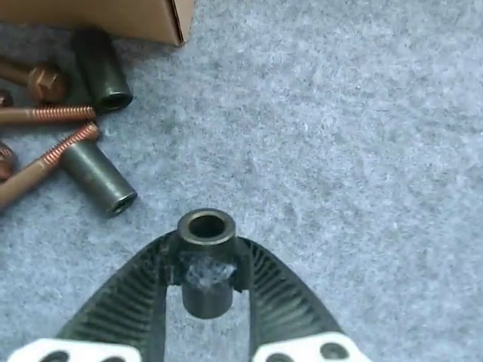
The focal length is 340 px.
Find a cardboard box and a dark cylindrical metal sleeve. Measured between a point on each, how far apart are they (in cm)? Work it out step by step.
Cardboard box: pixel (158, 20), depth ≈ 14.8 cm
Dark cylindrical metal sleeve: pixel (84, 161), depth ≈ 15.2 cm
Gap across the image ≈ 7.0 cm
Depth gap = 15.2 − 14.8 = 0.4 cm
Distance = √(gap across the image² + depth gap²) = √(7.0² + 0.4²) = 7.0 cm
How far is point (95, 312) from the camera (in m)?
0.085
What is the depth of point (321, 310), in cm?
8.9
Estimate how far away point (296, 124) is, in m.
0.166
